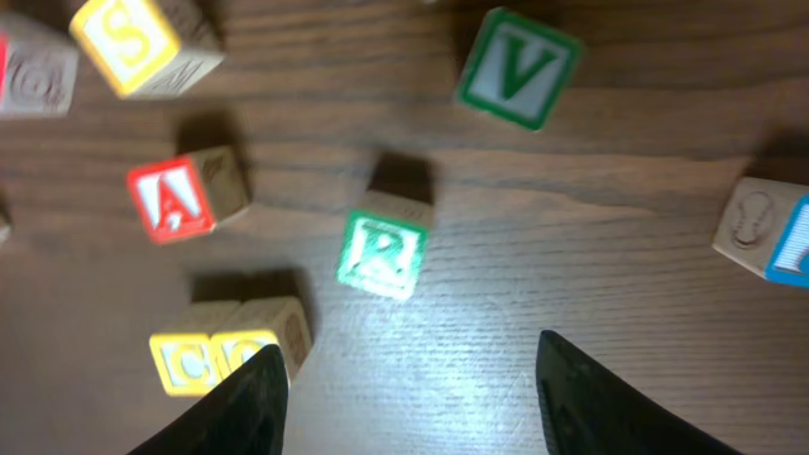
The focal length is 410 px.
jaws right of the block at x=523, y=57? Write 1 for yes and 0 for no.
0
To get to the yellow-faced cube at x=183, y=354 in this view, which way must the block at x=523, y=57 slide, left or right?
left
To get to the block at x=523, y=57, what vertical direction in the photo does the yellow-faced cube at x=183, y=354 need to move in?
up
